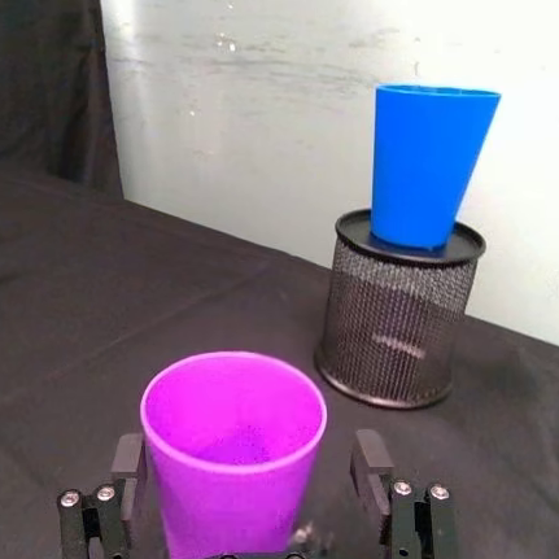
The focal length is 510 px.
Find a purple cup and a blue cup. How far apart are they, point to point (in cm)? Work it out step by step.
Purple cup: at (234, 422), depth ≈ 21.3 cm
Blue cup: at (429, 130), depth ≈ 25.3 cm
Gap in the image plane ≈ 16.7 cm
Depth gap = 25.3 - 21.3 = 4.0 cm
Straight-line distance = sqrt(gap in the image plane^2 + depth gap^2) = sqrt(16.7^2 + 4.0^2) = 17.2 cm
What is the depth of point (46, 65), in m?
0.866
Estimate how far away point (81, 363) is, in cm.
33.3
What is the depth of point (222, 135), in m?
0.900
